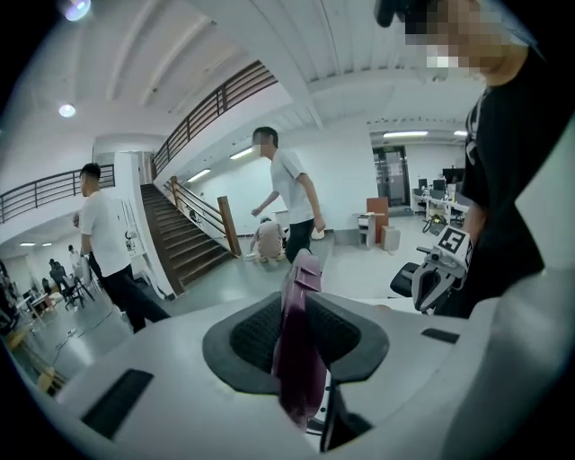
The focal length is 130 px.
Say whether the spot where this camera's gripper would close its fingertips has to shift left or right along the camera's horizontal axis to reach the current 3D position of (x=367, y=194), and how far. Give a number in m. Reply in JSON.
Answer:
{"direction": "right", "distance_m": 1.680}

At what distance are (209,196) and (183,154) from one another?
72.35 inches

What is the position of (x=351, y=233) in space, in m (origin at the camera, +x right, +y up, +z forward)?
(1.414, -0.118, 2.996)

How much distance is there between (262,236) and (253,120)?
1933 mm

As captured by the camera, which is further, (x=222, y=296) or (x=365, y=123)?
(x=365, y=123)

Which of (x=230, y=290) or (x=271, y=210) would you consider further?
(x=271, y=210)

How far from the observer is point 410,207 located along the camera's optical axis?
4.110 m

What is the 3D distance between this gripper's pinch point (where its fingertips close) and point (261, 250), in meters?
2.067

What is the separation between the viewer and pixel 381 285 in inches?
59.43

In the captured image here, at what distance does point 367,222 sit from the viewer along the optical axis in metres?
2.421

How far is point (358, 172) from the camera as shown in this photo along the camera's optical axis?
2641 mm

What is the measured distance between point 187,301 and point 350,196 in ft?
11.522

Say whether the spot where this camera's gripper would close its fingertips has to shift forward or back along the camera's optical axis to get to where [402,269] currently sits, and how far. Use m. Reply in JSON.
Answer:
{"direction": "forward", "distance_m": 1.002}

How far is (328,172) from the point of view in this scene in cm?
285.2

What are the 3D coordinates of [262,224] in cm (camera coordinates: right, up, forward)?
(-45.5, 6.4, 216.1)

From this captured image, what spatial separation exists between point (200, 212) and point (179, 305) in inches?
93.14

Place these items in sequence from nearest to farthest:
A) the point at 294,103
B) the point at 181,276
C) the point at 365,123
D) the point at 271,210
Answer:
1. the point at 294,103
2. the point at 181,276
3. the point at 365,123
4. the point at 271,210

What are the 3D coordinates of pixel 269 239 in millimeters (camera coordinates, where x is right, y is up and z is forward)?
(-325, -176, 2077)

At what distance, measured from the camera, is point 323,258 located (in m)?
2.091

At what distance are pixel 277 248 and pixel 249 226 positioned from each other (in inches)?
86.13

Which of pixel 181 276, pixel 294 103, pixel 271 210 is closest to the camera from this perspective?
pixel 294 103

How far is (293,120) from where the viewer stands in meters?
2.401

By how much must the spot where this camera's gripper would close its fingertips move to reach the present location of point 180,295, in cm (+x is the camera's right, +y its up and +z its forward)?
(-164.3, -93.9, 143.9)

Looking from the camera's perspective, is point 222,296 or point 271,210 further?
point 271,210

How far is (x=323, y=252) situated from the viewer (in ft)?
7.472

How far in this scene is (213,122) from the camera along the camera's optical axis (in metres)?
2.045

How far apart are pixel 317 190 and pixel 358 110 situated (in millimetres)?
1992
